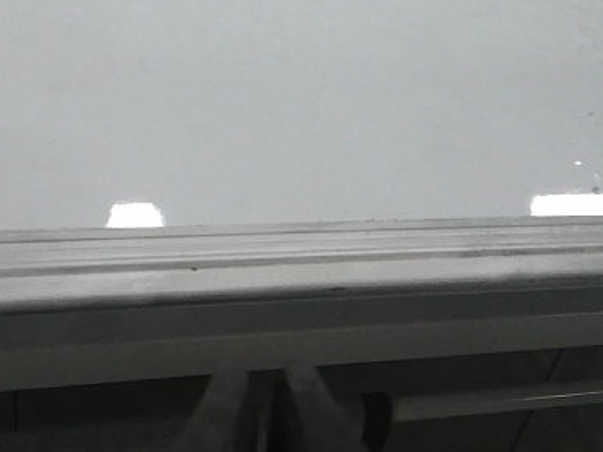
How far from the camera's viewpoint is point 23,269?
0.19 m

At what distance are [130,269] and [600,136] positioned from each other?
145mm

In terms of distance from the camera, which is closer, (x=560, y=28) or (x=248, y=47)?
(x=248, y=47)

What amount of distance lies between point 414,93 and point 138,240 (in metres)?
0.09

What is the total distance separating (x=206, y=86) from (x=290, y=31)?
0.03 meters

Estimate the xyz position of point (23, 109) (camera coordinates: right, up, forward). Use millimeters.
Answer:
(-68, 29, 194)

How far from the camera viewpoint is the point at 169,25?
0.20m

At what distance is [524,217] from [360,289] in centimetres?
5.7

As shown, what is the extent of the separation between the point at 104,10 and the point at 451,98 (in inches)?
3.90

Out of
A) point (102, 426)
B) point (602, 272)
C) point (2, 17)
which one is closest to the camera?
point (2, 17)

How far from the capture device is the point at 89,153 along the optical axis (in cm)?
19.9

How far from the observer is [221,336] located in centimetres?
21.0

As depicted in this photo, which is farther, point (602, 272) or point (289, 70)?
point (602, 272)

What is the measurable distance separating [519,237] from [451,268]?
0.082 ft

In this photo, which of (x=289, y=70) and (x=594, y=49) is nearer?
(x=289, y=70)

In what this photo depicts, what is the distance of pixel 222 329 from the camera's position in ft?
0.69

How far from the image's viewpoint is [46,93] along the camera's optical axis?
7.69 inches

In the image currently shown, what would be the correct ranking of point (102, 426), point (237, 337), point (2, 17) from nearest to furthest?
point (2, 17) → point (237, 337) → point (102, 426)

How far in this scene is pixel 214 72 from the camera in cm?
20.8

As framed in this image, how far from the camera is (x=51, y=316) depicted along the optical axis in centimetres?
19.2

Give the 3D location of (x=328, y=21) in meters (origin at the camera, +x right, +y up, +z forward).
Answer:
(0.007, 0.056, 0.217)

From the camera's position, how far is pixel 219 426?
0.300 feet

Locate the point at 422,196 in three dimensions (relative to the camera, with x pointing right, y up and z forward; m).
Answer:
(0.034, 0.008, 0.227)
